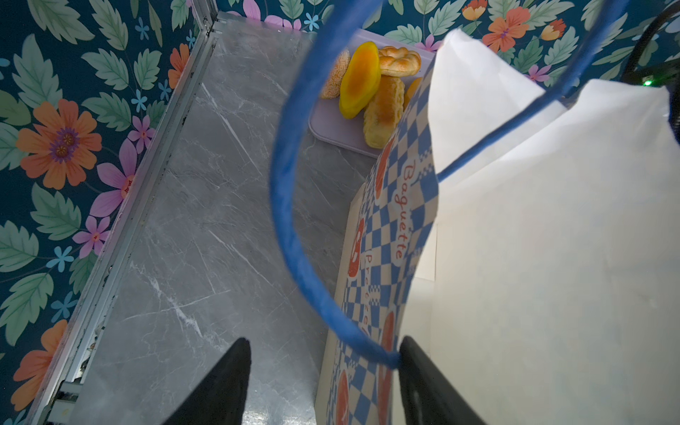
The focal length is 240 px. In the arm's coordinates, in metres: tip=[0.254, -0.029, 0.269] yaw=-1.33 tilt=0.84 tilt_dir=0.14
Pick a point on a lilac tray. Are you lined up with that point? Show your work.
Lilac tray: pixel (331, 129)
Spot straight below the gripper: (303, 324)
Error right in the image ≈ 0.041 m
Error up in the image ≈ 0.308 m
Image right, in the arm's axes = (cos(yaw), sin(yaw)) = (cos(-1.33), sin(-1.33)) = (0.238, -0.971)
Image up, in the arm's axes = (-sin(yaw), cos(yaw)) = (0.971, 0.238)
Move = error right · image right + error up · image up = 0.041 · (0.238, -0.971) + 0.308 · (0.971, 0.238) = (0.309, 0.033) m
Goal = tip + move = (0.254, -0.029) + (0.309, 0.033) = (0.563, 0.004) m
Length of the move = √(0.309² + 0.033²) = 0.311 m
Lined up (within 0.02 m)? 0.311 ≥ 0.02, so no
